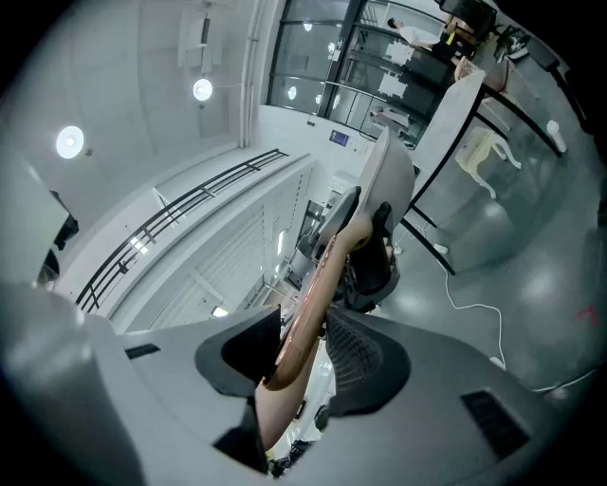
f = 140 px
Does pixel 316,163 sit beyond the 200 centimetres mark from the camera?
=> yes
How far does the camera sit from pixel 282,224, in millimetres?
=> roughly 4154 millimetres
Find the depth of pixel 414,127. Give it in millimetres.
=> roughly 2096 millimetres
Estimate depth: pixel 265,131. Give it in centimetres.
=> roughly 320.7 centimetres
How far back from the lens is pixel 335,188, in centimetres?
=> roughly 324.8 centimetres
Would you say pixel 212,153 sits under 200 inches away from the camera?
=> yes
